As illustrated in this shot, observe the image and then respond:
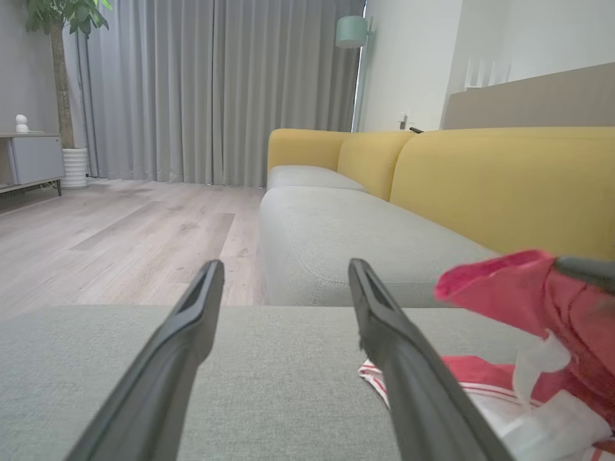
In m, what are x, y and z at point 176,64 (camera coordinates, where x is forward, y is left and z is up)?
(3.204, 1.365, 1.737)

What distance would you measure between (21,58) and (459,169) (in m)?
3.23

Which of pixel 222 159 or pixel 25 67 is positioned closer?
pixel 25 67

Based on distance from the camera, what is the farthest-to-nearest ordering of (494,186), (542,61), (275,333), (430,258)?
1. (542,61)
2. (494,186)
3. (430,258)
4. (275,333)

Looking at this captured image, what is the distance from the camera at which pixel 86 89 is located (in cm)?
312.9

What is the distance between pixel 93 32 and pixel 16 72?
111.2 centimetres

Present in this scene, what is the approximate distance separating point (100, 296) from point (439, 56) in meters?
2.11

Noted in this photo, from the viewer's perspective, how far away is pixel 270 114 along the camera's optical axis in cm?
347.5

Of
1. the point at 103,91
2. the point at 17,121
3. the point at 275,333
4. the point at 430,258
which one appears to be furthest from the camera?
the point at 103,91

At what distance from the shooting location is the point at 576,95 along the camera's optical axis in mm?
1056

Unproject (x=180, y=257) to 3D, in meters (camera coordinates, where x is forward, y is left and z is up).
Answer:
(1.452, 0.606, -0.127)

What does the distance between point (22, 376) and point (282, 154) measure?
2.70 meters

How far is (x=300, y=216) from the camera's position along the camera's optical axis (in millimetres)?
960

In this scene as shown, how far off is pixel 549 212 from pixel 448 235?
9.01 inches

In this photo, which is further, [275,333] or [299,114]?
[299,114]

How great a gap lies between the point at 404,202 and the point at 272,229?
2.453ft

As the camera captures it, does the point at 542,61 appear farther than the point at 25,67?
No

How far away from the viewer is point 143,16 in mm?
3049

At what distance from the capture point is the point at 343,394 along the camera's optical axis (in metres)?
0.26

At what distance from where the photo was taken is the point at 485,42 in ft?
5.68

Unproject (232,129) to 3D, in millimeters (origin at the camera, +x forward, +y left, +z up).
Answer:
(3457, 836, 1125)

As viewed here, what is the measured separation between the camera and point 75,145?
111.97 inches

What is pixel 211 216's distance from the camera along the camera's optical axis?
7.320 ft
